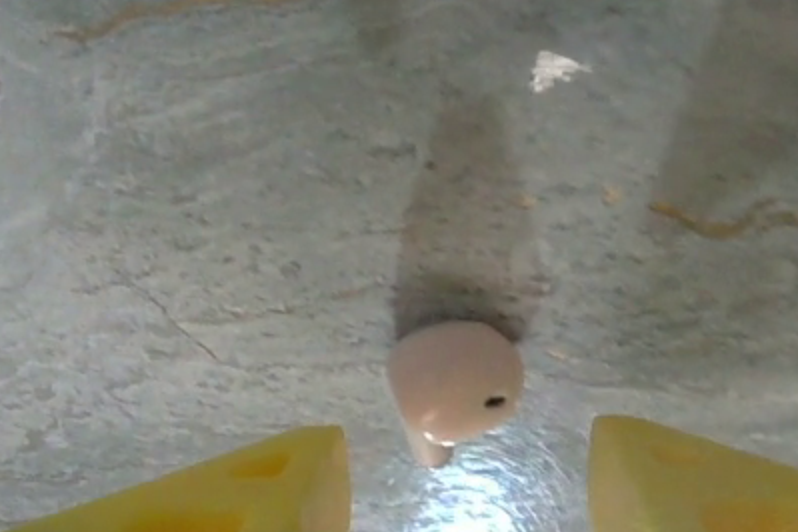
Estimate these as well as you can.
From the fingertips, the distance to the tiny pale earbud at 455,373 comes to 11 mm.
